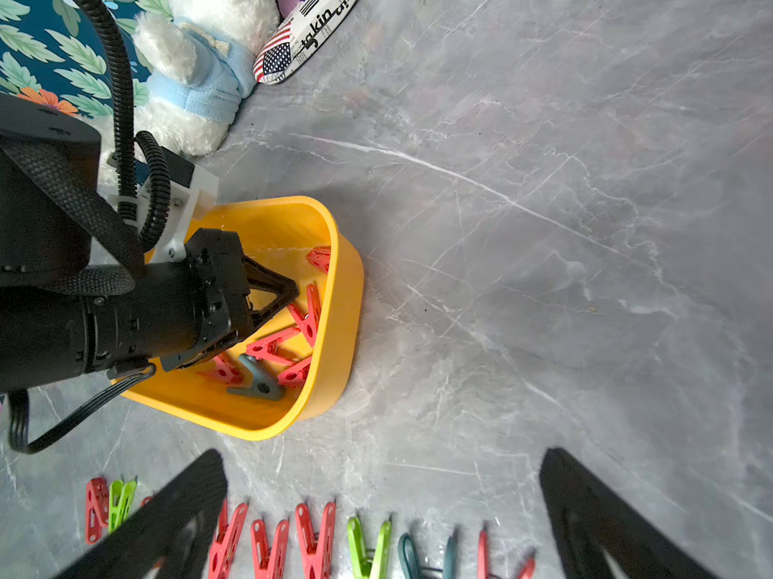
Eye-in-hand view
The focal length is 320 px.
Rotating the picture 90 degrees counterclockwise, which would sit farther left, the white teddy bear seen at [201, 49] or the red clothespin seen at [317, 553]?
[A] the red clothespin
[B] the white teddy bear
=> B
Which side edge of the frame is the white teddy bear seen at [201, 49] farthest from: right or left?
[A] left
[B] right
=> B
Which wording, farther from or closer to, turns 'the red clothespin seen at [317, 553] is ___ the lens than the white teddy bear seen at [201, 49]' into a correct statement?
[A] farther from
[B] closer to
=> B
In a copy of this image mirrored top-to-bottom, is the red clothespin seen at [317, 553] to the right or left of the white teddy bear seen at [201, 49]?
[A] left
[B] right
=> B
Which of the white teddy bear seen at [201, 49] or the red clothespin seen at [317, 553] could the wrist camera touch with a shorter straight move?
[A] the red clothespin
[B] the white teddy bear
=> A
